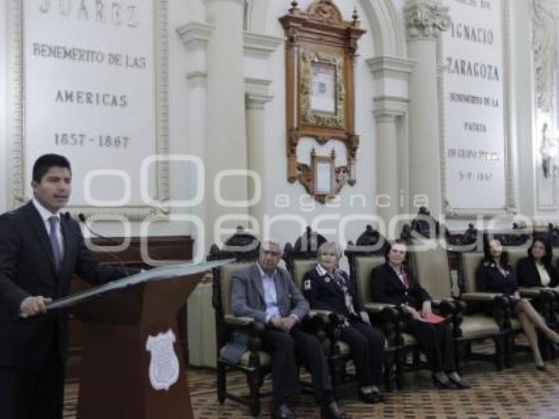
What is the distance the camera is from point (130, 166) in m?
6.25

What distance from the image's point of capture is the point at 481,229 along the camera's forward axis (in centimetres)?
876

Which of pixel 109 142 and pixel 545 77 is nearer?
pixel 109 142

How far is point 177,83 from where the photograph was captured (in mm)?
6560

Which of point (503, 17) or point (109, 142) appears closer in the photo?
point (109, 142)

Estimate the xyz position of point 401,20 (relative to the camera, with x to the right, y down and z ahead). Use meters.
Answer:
(1.30, -2.01, 8.15)

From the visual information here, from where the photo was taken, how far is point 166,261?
20.8ft

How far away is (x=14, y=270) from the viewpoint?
274 centimetres

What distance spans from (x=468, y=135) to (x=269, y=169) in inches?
112

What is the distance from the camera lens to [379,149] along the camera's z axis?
802 centimetres

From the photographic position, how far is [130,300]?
2666mm

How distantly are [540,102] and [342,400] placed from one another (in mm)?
5783

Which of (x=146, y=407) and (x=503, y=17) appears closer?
(x=146, y=407)

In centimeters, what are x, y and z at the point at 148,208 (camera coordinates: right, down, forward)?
(-107, -1, 630)

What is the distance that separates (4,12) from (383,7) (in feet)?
12.9

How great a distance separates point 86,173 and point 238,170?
1280mm

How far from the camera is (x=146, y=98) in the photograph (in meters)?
6.38

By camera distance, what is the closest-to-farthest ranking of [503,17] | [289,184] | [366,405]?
[366,405], [289,184], [503,17]

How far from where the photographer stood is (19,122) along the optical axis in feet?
18.5

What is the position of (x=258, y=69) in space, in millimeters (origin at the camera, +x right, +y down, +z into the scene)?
(-196, -1272, 7005)

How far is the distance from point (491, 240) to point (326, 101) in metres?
2.09

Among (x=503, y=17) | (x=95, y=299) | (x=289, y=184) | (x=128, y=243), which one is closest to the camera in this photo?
(x=95, y=299)

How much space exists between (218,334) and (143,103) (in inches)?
84.1
